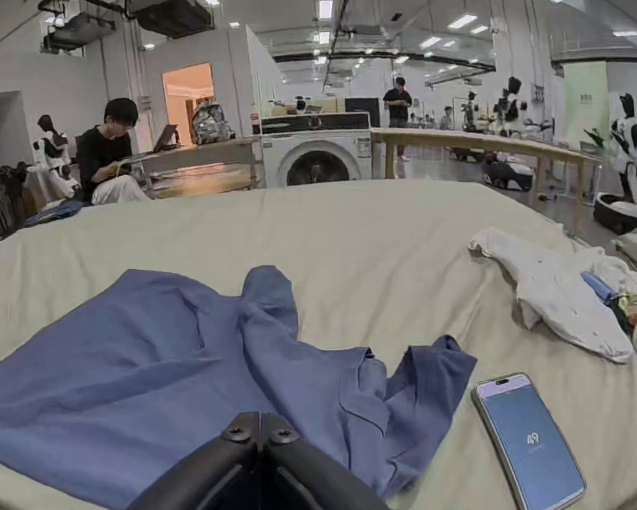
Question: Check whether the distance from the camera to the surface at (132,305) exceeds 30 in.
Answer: no

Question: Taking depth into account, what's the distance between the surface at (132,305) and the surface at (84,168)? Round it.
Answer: approx. 180 cm

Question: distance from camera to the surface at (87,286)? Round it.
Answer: approx. 47 cm

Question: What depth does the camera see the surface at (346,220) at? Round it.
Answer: approx. 74 cm

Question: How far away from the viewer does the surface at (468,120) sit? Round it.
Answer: approx. 581 cm

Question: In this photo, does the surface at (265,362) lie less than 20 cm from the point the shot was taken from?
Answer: no

